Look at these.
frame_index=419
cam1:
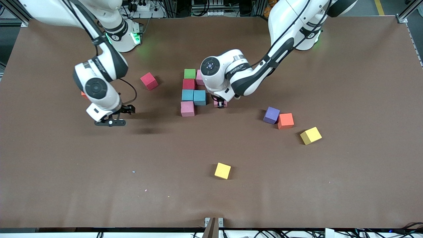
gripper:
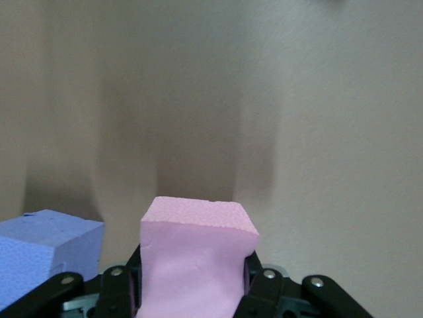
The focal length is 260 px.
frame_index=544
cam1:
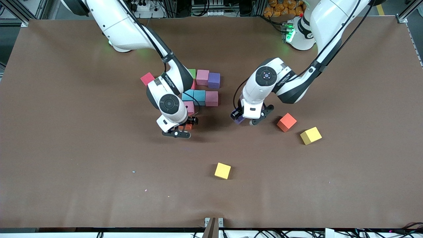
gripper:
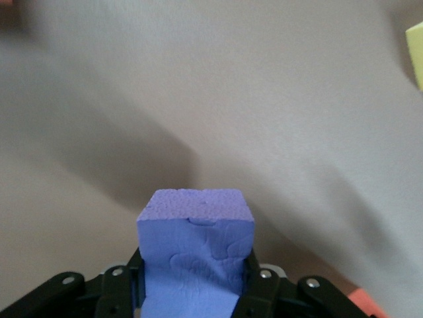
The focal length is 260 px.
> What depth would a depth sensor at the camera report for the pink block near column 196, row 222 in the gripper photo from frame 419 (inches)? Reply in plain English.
4.9 in from the camera.
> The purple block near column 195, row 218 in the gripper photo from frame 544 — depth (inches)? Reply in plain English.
Somewhere near 4.7 in.
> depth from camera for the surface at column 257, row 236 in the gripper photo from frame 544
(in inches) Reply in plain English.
Depth: 10.6 in.
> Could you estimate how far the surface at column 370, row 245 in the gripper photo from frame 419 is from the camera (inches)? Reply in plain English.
About 7.9 in.
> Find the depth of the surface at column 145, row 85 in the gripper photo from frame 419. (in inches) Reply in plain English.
It's roughly 8.5 in from the lens.
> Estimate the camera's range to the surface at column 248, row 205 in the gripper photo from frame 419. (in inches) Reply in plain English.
Around 8.2 in.
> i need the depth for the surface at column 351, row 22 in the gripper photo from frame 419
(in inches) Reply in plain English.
I'd estimate 7.8 in.
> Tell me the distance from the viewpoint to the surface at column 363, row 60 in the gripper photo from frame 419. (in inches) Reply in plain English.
7.8 in or so.
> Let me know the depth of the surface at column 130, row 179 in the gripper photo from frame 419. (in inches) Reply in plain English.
Roughly 8.6 in.
